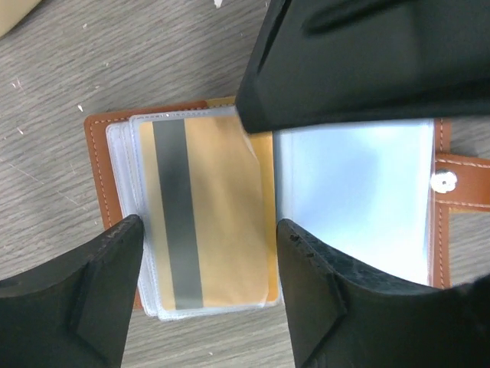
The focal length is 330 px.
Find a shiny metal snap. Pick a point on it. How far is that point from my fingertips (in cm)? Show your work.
Where the fingertips would meet: pixel (207, 225), depth ≈ 14.9 cm
Shiny metal snap: pixel (444, 178), depth ≈ 13.5 cm
Forward = object depth − fingertip depth = 13.5 − 14.9 = -1.4 cm
Right of the fingertips ≈ 9.7 cm
Down from the fingertips ≈ -2.1 cm
Distance = √(forward² + right² + down²) = √((-1.4)² + 9.7² + (-2.1)²) = 10.0 cm
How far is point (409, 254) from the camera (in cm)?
13.9
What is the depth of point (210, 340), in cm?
18.2
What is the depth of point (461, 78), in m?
0.06
